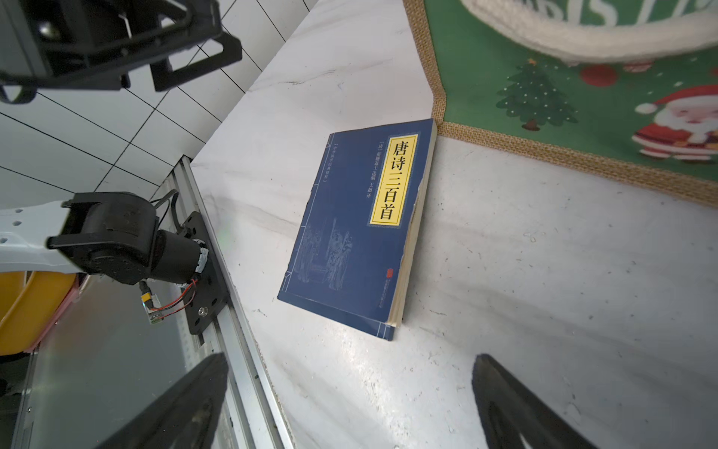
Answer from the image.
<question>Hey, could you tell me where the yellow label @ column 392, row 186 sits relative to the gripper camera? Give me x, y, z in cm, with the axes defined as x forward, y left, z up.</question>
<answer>(24.0, -4.2, 3.4)</answer>
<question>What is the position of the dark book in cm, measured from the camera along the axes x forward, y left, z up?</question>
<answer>(23.6, -0.4, -2.7)</answer>
